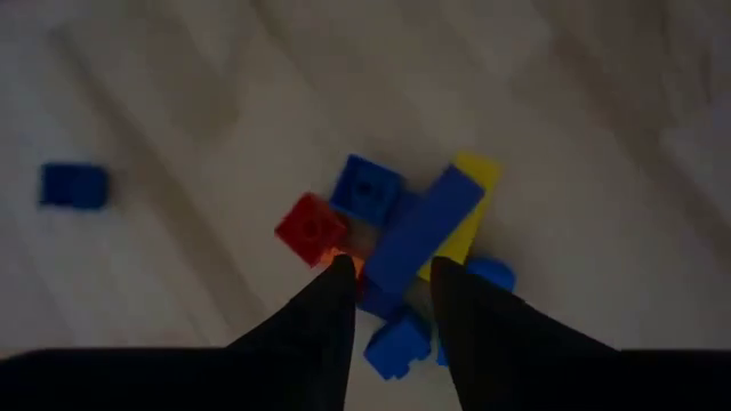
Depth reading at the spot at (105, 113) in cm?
approx. 27.0 cm

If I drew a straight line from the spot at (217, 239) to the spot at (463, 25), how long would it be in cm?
approx. 20.9 cm

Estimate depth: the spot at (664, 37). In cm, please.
approx. 20.0 cm

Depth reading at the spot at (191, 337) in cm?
approx. 25.7 cm

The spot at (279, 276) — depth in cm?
approx. 24.4 cm

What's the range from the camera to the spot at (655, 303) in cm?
approx. 20.1 cm

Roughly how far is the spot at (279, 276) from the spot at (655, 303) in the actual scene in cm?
approx. 22.0 cm

